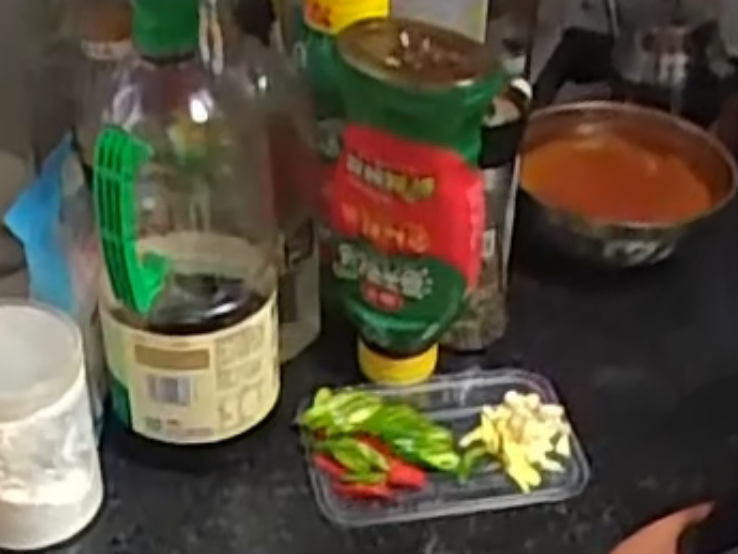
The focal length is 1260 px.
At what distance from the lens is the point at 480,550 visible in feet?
2.402

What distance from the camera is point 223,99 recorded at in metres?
0.700

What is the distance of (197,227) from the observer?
2.537 ft

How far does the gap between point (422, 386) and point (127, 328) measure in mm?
212

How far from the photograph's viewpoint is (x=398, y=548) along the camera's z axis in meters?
0.728

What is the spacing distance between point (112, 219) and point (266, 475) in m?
0.202

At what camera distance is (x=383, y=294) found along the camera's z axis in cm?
78.9

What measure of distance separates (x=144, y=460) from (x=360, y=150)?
0.233m

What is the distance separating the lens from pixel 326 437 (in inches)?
30.76

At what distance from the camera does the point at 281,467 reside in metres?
0.786

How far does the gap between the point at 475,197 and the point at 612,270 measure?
0.222 meters

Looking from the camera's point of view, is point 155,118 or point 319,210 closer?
point 155,118

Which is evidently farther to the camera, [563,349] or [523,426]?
[563,349]

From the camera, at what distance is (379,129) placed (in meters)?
0.721

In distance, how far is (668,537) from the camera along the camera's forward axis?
47.5cm

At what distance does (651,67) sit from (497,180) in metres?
0.339

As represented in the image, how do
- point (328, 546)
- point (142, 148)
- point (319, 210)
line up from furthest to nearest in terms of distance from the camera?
1. point (319, 210)
2. point (328, 546)
3. point (142, 148)

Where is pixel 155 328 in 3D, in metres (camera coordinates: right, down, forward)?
(-0.120, 0.029, 0.708)

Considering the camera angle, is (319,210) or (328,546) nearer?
(328,546)

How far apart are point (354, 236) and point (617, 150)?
326 mm

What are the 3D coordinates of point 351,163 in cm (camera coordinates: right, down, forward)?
(-1.0, -6.7, 75.5)

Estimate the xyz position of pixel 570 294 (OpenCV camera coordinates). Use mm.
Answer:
(148, 13, 927)

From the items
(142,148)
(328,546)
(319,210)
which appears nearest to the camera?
(142,148)
